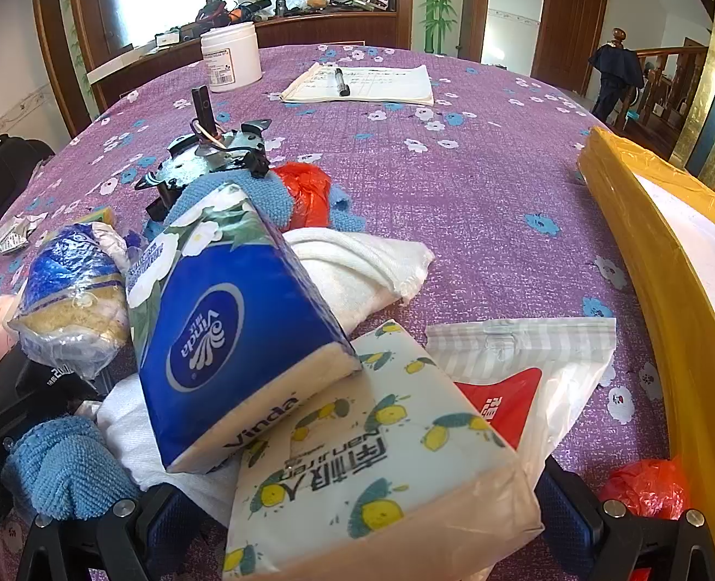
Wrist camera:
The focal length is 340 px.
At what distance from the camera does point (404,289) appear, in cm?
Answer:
About 11.8 centimetres
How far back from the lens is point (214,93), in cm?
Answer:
About 43.0 centimetres
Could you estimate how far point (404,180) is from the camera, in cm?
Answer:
About 21.4 centimetres
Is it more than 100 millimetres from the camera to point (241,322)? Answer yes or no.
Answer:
No
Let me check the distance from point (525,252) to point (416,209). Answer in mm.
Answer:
About 67 millimetres
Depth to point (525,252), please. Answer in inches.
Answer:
About 6.7 inches
